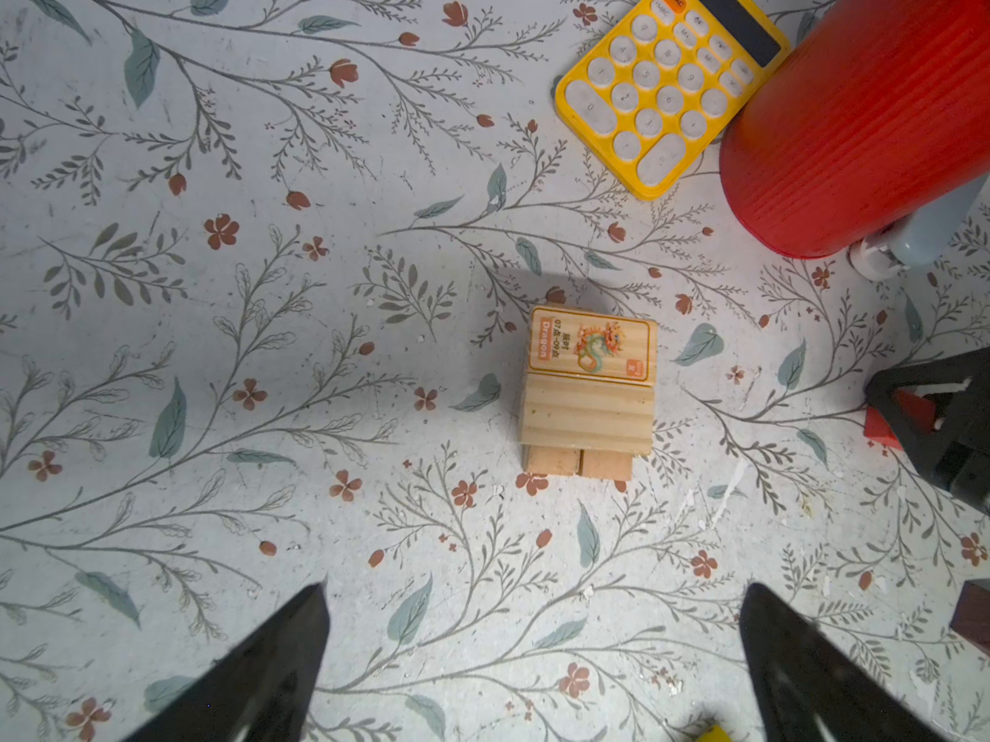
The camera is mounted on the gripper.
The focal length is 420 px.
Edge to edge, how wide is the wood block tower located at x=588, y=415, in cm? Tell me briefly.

To fit around the wood block tower located at x=588, y=415, the fingers should spread 6.0 cm.

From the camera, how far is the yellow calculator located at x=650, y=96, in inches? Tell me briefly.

The yellow calculator located at x=650, y=96 lies at roughly 9.8 in from the camera.

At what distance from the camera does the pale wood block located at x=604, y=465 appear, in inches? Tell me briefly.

The distance between the lens and the pale wood block located at x=604, y=465 is 7.8 in.

